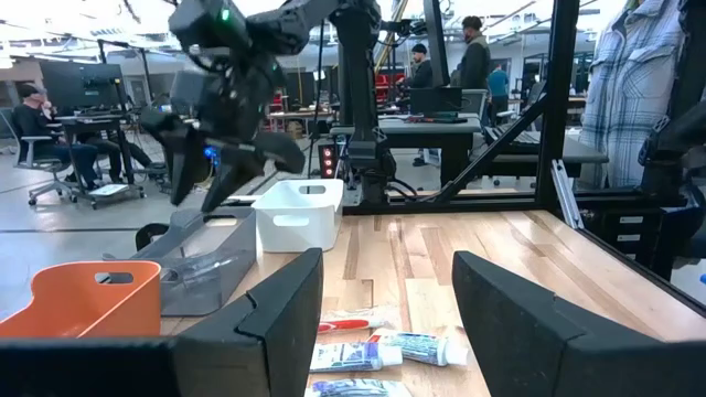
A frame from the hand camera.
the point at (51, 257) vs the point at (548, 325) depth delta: 214 cm
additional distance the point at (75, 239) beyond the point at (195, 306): 200 cm
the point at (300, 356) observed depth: 8 cm
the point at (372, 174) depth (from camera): 72 cm
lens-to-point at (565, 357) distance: 6 cm
